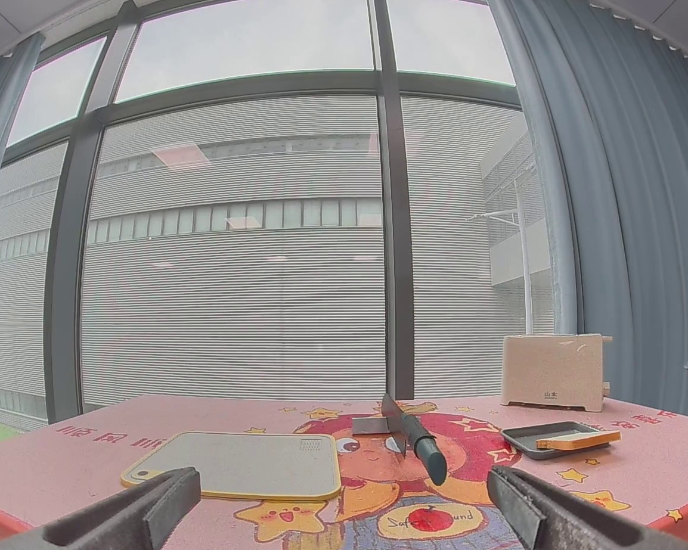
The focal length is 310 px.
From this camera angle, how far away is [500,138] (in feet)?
3.993

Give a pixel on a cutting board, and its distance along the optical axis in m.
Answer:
[244,465], 0.324 m

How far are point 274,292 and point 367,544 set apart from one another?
970 millimetres

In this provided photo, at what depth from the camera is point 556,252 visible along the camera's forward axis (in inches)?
38.81

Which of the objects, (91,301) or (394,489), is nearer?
(394,489)

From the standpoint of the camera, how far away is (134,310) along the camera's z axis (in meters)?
1.088

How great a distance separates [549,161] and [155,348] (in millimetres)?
1639

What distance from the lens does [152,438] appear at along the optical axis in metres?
0.395

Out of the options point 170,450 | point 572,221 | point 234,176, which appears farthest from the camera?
point 234,176

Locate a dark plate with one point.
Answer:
(553, 432)

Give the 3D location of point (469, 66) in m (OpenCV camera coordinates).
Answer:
(0.591, -1.005, 1.299)

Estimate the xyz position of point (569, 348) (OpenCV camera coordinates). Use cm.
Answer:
(46.5, 13.5, 54.4)

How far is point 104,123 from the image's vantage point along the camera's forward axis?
1.242 metres

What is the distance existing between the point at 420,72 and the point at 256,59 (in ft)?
2.485

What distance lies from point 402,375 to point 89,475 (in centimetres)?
90.9

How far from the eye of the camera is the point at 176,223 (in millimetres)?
1153

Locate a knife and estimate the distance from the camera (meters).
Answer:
(413, 436), 0.301 meters

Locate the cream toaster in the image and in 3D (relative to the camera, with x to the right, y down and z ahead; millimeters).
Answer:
(553, 369), at (439, 183, 556)

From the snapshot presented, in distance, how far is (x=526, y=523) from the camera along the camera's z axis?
2.56 inches

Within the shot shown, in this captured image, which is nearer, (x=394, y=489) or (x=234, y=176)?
(x=394, y=489)

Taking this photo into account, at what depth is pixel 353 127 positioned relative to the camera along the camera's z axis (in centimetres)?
124.1
